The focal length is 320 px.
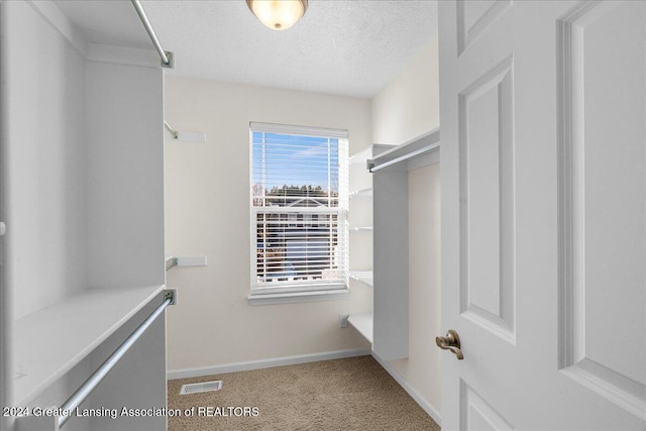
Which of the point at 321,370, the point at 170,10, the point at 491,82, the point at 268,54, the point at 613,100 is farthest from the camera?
the point at 321,370

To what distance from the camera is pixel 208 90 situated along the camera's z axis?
2.67 m

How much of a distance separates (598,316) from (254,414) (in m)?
2.14

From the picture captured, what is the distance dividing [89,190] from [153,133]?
0.33 m

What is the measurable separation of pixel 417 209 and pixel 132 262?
5.62 ft

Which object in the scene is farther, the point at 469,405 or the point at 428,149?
the point at 428,149

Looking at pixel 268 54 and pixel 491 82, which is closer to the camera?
pixel 491 82

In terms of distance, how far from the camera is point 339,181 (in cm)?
305

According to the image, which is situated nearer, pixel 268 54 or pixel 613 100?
pixel 613 100

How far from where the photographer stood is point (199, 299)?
2.65 m

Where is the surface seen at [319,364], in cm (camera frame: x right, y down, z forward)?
(-3, 133, 282)

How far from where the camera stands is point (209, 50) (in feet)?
7.24

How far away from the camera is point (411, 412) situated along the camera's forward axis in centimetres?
214

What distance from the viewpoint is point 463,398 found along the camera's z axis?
0.91 meters

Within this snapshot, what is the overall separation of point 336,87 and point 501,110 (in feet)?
7.28

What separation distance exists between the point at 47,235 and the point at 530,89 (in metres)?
1.40

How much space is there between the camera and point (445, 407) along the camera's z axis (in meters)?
1.00

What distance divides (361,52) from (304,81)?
62 cm

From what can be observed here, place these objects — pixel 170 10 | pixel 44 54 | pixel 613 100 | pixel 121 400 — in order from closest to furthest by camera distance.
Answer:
pixel 613 100, pixel 44 54, pixel 121 400, pixel 170 10

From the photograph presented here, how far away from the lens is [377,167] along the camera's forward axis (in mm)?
2102

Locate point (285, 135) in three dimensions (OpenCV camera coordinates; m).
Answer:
(-0.35, -0.73, 2.91)

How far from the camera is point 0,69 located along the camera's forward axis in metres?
0.41

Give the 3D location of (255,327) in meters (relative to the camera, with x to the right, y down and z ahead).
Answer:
(-0.59, 0.98, 2.78)
